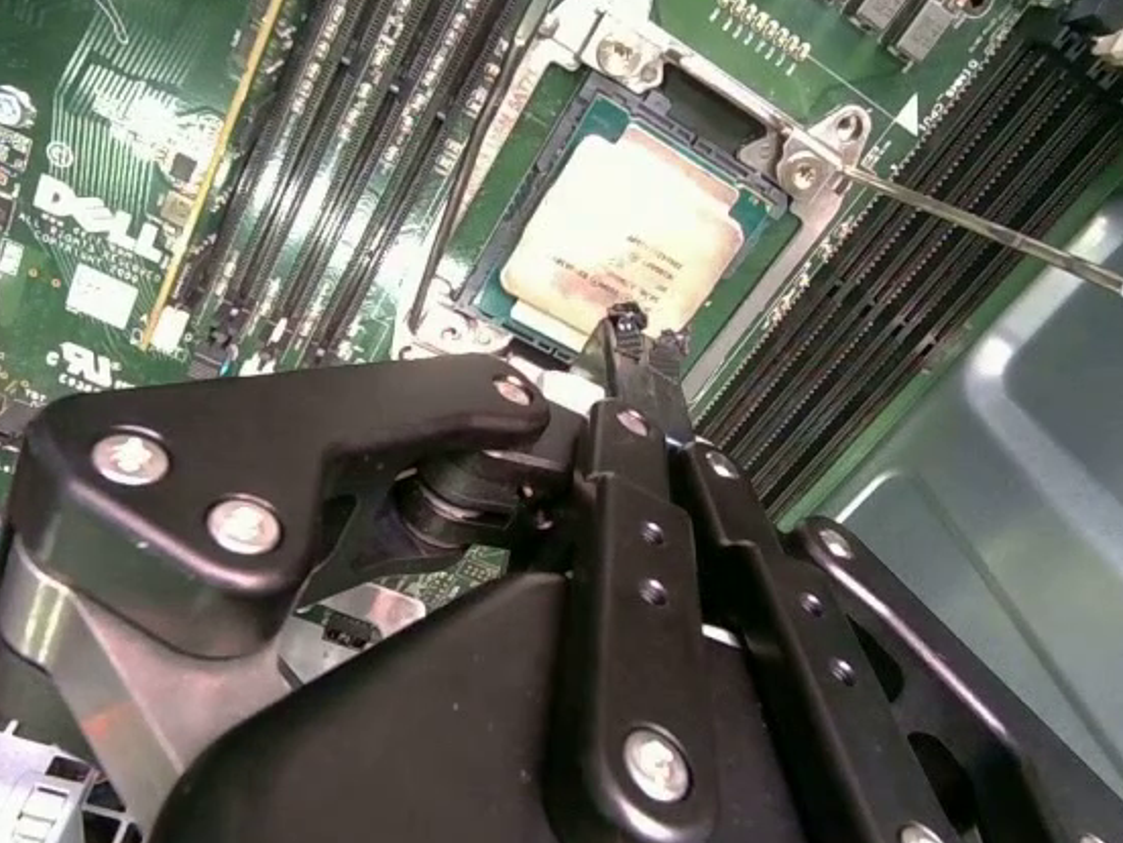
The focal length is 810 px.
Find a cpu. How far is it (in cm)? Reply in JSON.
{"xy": [617, 235], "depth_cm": 17.0}
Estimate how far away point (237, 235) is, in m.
0.169
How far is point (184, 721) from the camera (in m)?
0.063
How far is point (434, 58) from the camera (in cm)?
15.6
